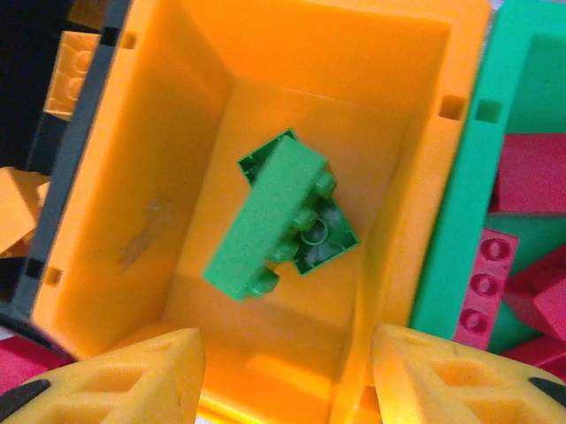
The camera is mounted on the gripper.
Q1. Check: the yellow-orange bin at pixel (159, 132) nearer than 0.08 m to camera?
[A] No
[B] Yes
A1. A

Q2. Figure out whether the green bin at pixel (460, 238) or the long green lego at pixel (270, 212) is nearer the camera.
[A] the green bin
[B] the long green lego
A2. A

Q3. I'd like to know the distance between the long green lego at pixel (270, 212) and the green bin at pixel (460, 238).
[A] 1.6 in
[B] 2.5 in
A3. B

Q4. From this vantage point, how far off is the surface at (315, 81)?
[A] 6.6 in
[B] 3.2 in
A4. A

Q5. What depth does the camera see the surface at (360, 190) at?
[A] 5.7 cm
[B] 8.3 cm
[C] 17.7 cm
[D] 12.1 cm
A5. C

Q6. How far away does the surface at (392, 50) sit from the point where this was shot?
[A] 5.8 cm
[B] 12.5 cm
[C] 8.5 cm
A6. B

